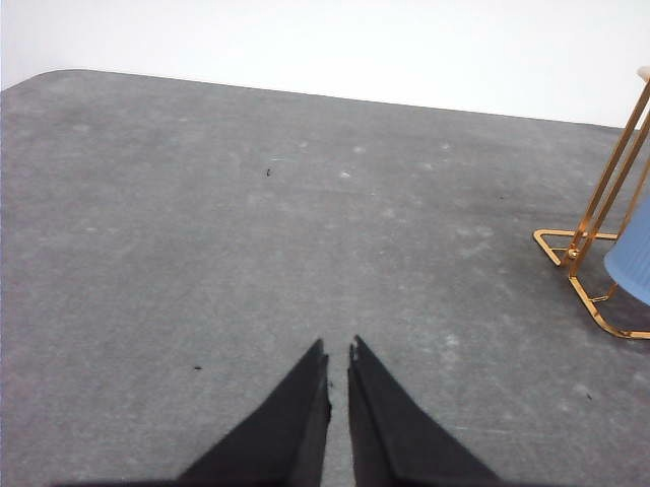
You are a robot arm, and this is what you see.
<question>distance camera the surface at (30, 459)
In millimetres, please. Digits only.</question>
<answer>202</answer>
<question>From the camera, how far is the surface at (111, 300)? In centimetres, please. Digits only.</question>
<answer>28.9</answer>
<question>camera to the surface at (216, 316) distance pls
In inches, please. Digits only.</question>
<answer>11.4</answer>
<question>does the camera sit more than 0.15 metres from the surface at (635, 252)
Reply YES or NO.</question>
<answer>YES</answer>
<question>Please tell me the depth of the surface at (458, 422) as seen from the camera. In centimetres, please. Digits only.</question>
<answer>24.3</answer>
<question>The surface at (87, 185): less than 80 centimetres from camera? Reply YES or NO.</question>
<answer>YES</answer>
